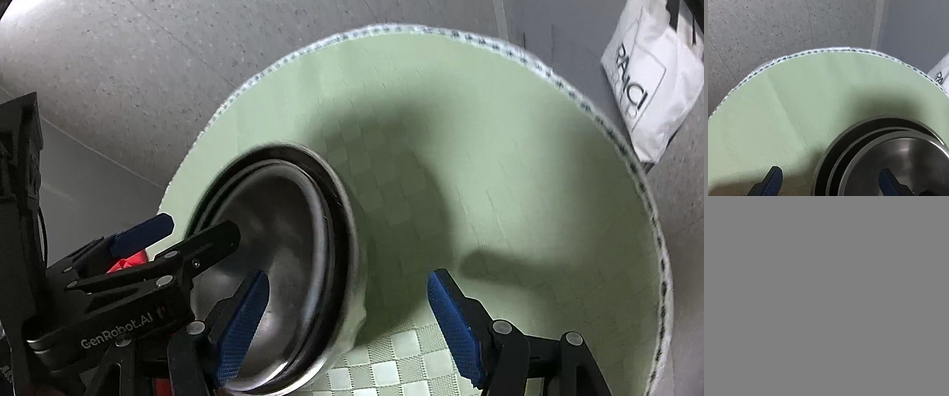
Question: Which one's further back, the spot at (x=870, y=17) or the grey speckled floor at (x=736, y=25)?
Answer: the spot at (x=870, y=17)

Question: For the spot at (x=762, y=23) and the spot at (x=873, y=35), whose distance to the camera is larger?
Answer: the spot at (x=873, y=35)

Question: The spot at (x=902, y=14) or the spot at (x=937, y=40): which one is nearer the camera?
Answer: the spot at (x=937, y=40)

